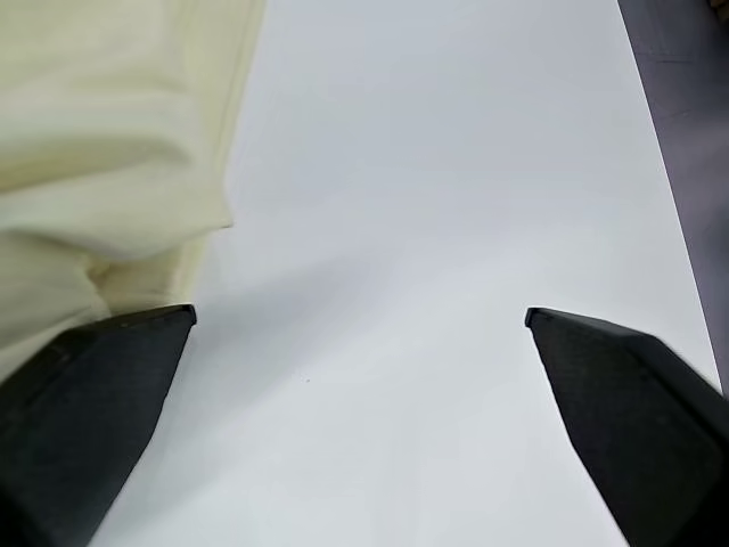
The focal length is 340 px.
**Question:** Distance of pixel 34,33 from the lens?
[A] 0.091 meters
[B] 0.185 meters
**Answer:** [A] 0.091 meters

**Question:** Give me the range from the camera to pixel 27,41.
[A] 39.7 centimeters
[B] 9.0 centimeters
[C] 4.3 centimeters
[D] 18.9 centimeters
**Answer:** [B] 9.0 centimeters

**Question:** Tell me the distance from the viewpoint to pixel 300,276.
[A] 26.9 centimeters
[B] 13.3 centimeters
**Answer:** [B] 13.3 centimeters

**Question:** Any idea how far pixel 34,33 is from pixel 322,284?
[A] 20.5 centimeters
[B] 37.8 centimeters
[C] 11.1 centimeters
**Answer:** [C] 11.1 centimeters

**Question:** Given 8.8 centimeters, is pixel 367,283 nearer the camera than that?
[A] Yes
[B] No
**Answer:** [B] No

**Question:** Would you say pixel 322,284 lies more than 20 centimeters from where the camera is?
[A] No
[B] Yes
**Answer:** [A] No

